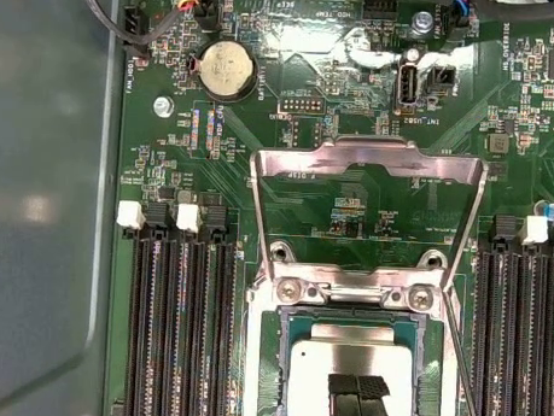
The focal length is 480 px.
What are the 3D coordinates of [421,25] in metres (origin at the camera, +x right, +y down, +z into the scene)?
(0.053, -0.067, 0.168)

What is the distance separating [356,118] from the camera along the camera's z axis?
0.173 m

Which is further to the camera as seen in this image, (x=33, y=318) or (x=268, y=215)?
(x=268, y=215)

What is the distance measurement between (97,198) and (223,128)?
52 millimetres

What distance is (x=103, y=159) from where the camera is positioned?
179mm

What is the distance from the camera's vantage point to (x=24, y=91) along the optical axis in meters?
0.136

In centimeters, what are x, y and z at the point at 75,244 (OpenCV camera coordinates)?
(-6.7, 1.2, 16.6)

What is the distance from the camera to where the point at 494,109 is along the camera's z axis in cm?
16.6

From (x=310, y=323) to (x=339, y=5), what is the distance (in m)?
0.117

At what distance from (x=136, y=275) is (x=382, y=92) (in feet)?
0.367

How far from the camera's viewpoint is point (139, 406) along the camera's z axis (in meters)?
0.181

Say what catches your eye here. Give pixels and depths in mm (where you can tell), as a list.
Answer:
- cpu cover (357, 154)
- grey case wall (19, 197): 137 mm

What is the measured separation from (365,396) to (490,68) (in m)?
0.121

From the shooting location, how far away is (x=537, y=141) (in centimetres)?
16.4

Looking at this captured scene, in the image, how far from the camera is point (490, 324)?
164 mm

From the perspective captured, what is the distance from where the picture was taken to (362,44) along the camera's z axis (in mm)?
172
